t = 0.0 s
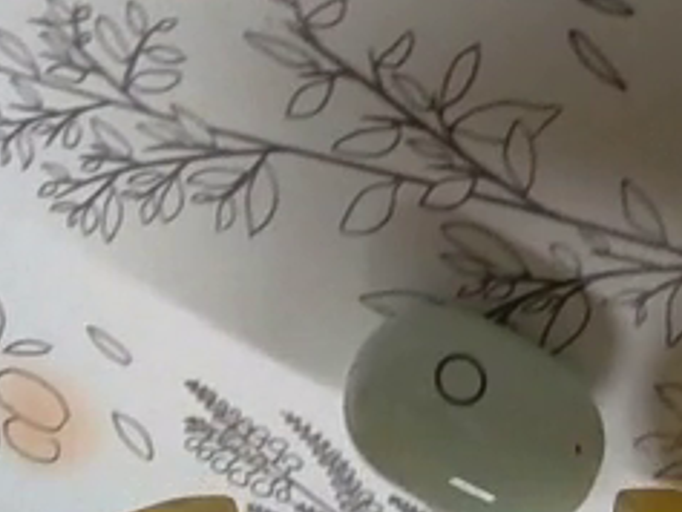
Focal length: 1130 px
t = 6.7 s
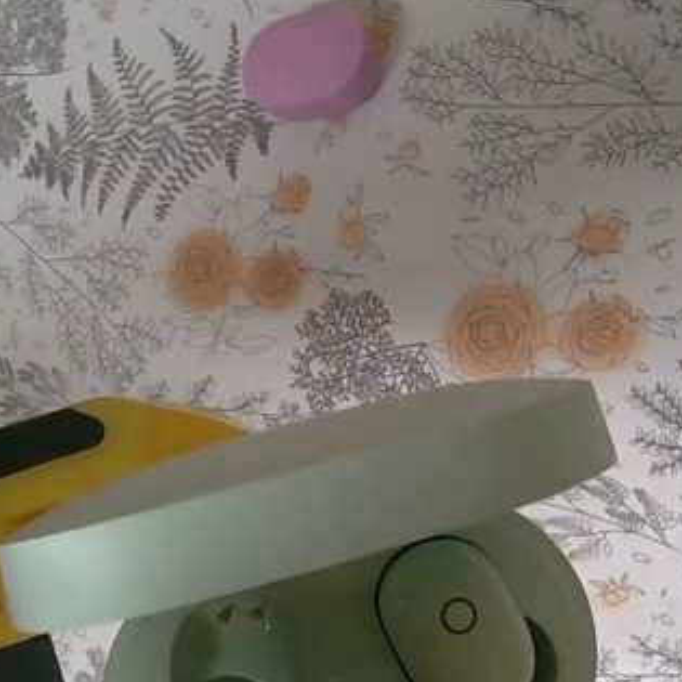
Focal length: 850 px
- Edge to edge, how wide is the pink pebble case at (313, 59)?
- Approx. 6.1 centimeters.
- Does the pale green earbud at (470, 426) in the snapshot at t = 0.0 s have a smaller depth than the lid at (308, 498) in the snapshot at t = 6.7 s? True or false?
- False.
